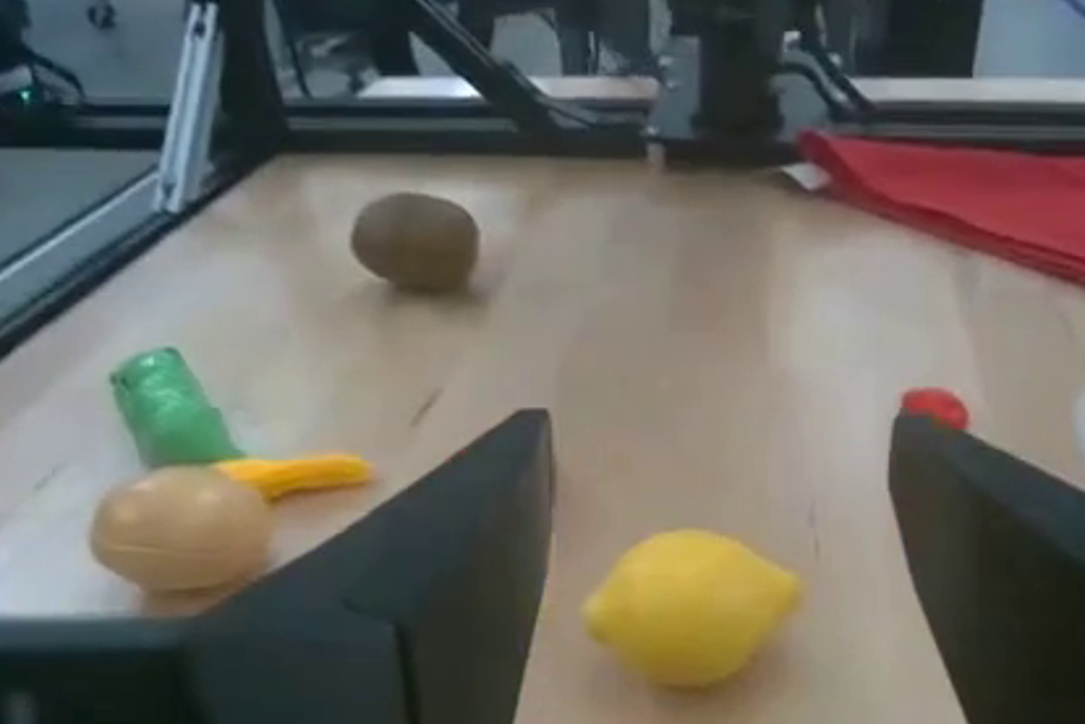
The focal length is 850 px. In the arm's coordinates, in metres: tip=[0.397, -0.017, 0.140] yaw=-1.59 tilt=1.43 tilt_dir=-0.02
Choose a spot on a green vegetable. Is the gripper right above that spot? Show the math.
Green vegetable: at (176, 424)
Spot straight below the gripper: below the image
Gap right in the image ≈ -0.193 m
Gap up in the image ≈ 0.184 m
Image right, in the arm's axes = (cos(yaw), sin(yaw)) = (cos(-1.59), sin(-1.59)) = (-0.019, -1.000)
Image up, in the arm's axes = (-sin(yaw), cos(yaw)) = (1.000, -0.019)
Move = gap right * image right + gap up * image up = -0.193 * (-0.019, -1.000) + 0.184 * (1.000, -0.019) = (0.188, 0.190) m
Target = tip + move = (0.397, -0.017) + (0.188, 0.190) = (0.585, 0.173) m
Distance to move = sqrt(0.188^2 + 0.190^2) = 0.267 m
Lined up (within 0.02 m)? 0.267 >= 0.02, so no
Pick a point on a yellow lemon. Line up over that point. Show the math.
Yellow lemon: at (694, 599)
Spot straight below the gripper: below the image
Gap right in the image ≈ 0.003 m
Gap up in the image ≈ 0.082 m
Image right, in the arm's axes = (cos(yaw), sin(yaw)) = (cos(-1.59), sin(-1.59)) = (-0.019, -1.000)
Image up, in the arm's axes = (-sin(yaw), cos(yaw)) = (1.000, -0.019)
Move = gap right * image right + gap up * image up = 0.003 * (-0.019, -1.000) + 0.082 * (1.000, -0.019) = (0.082, -0.005) m
Target = tip + move = (0.397, -0.017) + (0.082, -0.005) = (0.479, -0.022) m
Distance to move = sqrt(0.082^2 + (-0.005)^2) = 0.082 m
Lined up already (within 0.02 m)? 0.082 >= 0.02, so no
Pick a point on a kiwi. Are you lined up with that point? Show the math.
Kiwi: at (414, 241)
Spot straight below the gripper: below the image
Gap right in the image ≈ -0.126 m
Gap up in the image ≈ 0.314 m
Image right, in the arm's axes = (cos(yaw), sin(yaw)) = (cos(-1.59), sin(-1.59)) = (-0.019, -1.000)
Image up, in the arm's axes = (-sin(yaw), cos(yaw)) = (1.000, -0.019)
Move = gap right * image right + gap up * image up = -0.126 * (-0.019, -1.000) + 0.314 * (1.000, -0.019) = (0.316, 0.120) m
Target = tip + move = (0.397, -0.017) + (0.316, 0.120) = (0.713, 0.103) m
Distance to move = sqrt(0.316^2 + 0.120^2) = 0.338 m
Lined up (within 0.02 m)? 0.338 >= 0.02, so no
